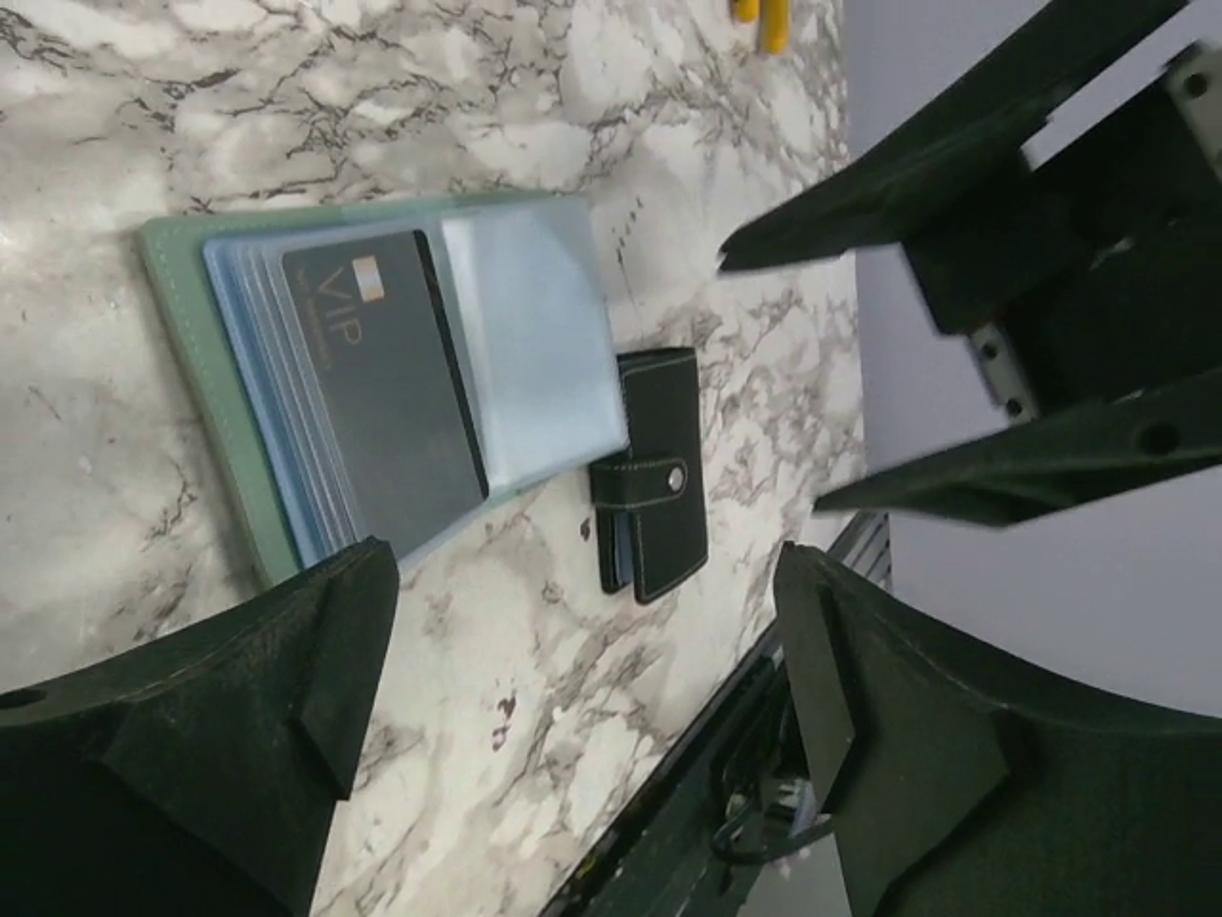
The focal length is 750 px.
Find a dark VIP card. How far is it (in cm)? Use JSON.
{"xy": [367, 295], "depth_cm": 19.9}
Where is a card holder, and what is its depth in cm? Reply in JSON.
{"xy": [646, 488], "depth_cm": 31.4}
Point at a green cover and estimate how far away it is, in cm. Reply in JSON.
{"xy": [172, 239], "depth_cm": 16.8}
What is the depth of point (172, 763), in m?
0.074
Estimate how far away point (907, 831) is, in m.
0.082
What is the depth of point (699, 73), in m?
0.395
